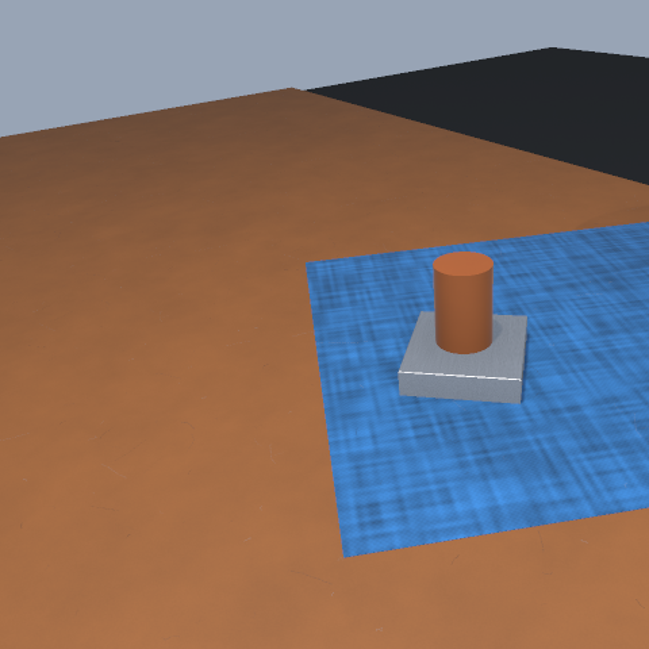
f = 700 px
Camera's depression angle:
28°
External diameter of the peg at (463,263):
0.036 m
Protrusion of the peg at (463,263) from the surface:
0.053 m
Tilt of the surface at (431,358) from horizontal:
0°
